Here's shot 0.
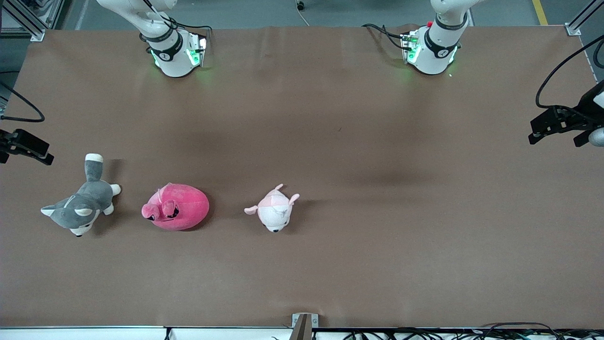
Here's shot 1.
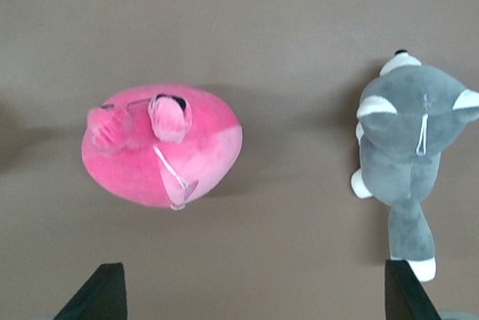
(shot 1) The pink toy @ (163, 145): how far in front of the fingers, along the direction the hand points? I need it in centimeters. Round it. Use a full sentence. Only counting the approach direction, the pink toy @ (163, 145) is forward of the fingertip plane by 31 centimeters.
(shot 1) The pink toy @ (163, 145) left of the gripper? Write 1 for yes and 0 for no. 1
